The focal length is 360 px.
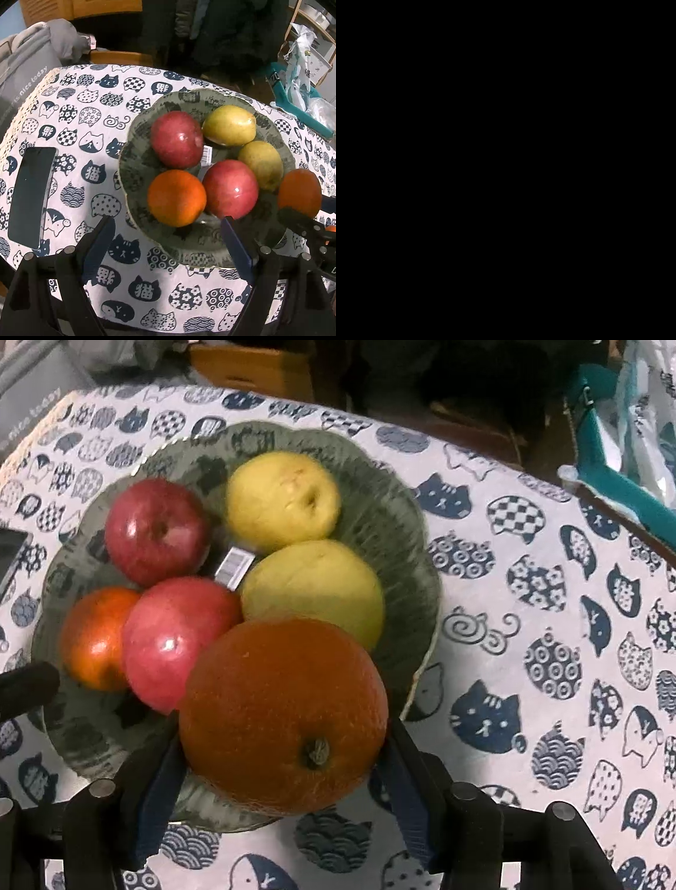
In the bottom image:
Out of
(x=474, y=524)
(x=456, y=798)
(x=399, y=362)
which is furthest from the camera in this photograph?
(x=399, y=362)

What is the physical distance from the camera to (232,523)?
0.190 metres

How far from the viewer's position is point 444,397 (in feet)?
2.082

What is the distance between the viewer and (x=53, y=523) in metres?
0.266

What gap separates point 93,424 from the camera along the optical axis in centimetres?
29.9

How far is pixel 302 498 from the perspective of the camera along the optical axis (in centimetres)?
17.7

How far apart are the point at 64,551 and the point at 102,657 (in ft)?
0.326

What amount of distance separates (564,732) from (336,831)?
136 millimetres

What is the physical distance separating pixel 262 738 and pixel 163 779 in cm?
2.9

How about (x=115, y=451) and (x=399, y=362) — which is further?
(x=399, y=362)

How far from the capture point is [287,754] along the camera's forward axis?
0.266 feet

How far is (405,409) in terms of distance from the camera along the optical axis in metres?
0.629

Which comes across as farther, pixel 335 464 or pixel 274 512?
pixel 335 464

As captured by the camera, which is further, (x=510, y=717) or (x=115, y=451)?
(x=115, y=451)

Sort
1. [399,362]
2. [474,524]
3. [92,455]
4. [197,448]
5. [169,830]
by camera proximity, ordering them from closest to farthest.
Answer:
[169,830] < [474,524] < [197,448] < [92,455] < [399,362]

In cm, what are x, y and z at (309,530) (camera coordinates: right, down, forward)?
(-1.4, -4.3, 18.3)

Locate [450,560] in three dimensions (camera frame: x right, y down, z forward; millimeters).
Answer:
(69, -33, 212)

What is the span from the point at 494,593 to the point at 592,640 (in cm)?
8.1

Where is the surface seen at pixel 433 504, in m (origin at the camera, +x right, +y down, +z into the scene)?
(0.066, -0.074, 0.233)

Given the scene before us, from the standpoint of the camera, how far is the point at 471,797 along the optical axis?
0.073 meters

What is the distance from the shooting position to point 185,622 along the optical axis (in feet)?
0.476

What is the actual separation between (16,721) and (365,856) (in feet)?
0.862

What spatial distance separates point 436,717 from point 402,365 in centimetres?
42.2
